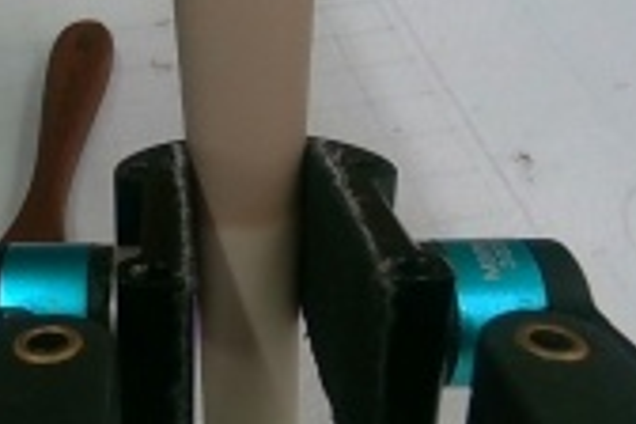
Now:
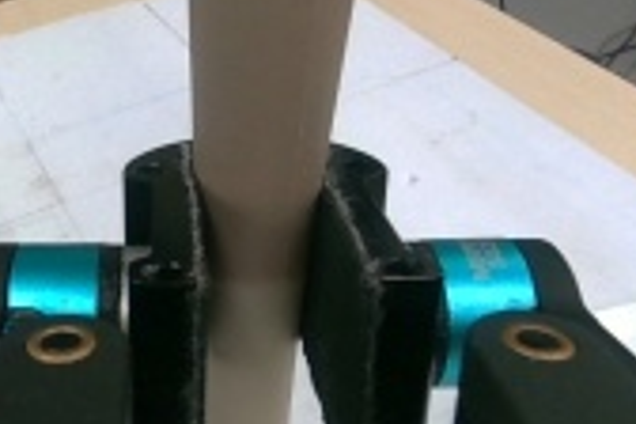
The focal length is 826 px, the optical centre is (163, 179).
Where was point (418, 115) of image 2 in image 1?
out of view
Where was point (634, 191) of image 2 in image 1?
out of view
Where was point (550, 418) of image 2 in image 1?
on the gripper
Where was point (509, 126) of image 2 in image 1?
out of view
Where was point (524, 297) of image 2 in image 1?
on the gripper
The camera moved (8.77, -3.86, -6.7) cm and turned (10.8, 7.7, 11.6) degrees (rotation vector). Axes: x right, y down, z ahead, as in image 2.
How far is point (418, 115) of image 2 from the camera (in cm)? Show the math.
Match in image 1: out of view, so can't triangulate
Depth by eye ~ 46.4 cm
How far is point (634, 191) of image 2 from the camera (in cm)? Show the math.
Match in image 1: out of view, so can't triangulate
Depth by eye ~ 39.5 cm
